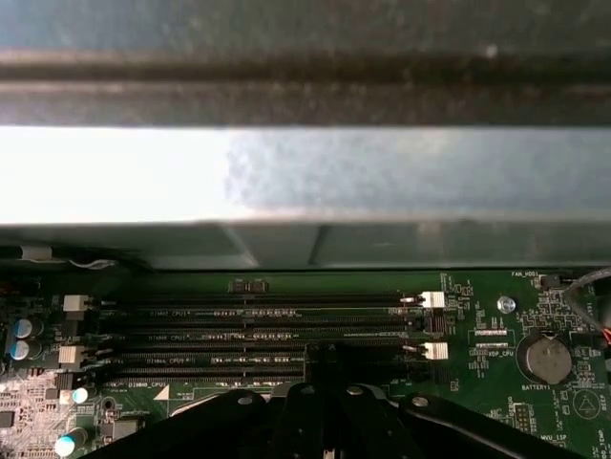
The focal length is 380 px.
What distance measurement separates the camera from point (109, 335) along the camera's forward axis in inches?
6.51

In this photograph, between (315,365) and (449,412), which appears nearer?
(449,412)

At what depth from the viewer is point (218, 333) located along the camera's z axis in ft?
0.554

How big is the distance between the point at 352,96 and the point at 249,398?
9.8 centimetres

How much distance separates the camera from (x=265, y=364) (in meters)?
0.167

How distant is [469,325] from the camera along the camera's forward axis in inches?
6.82

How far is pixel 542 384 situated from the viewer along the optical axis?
0.169m

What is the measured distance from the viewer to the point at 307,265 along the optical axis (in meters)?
0.168

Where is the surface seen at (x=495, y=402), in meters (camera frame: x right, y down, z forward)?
(0.086, 0.074, 0.168)

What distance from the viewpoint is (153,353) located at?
0.167m

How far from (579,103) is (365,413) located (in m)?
0.089

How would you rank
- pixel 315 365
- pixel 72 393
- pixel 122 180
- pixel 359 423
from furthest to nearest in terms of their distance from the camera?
pixel 72 393
pixel 315 365
pixel 359 423
pixel 122 180

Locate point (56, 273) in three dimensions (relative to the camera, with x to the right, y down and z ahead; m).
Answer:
(-0.114, 0.017, 0.173)

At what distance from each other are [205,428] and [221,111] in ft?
0.278

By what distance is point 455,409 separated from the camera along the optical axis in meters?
0.101

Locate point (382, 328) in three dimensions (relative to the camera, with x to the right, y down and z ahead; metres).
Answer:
(0.035, 0.041, 0.170)

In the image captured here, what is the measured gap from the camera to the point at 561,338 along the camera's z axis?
0.171 m

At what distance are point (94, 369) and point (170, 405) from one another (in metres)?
0.035

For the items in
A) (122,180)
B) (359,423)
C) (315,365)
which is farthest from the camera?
(315,365)

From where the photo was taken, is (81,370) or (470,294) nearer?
(81,370)

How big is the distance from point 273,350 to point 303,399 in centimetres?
6.3

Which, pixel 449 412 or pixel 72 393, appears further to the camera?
pixel 72 393

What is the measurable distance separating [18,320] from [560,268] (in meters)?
0.250
